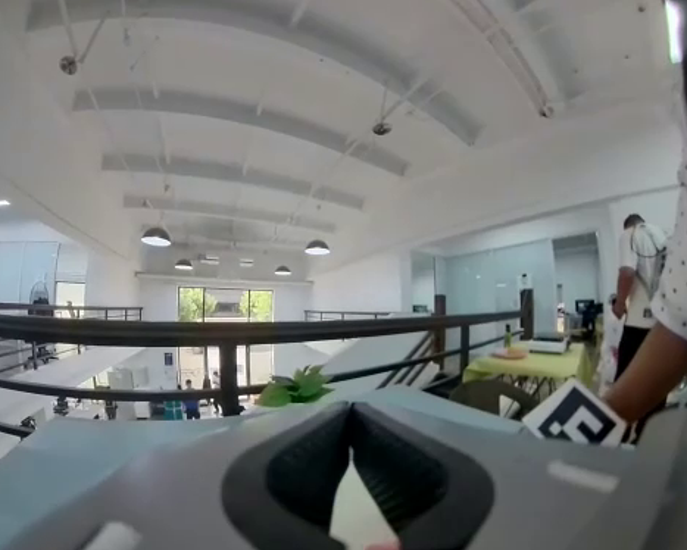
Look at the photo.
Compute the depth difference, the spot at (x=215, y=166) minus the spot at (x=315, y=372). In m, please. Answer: 3.40
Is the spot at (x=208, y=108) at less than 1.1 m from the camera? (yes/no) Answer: No
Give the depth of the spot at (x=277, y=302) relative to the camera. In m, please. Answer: 6.23
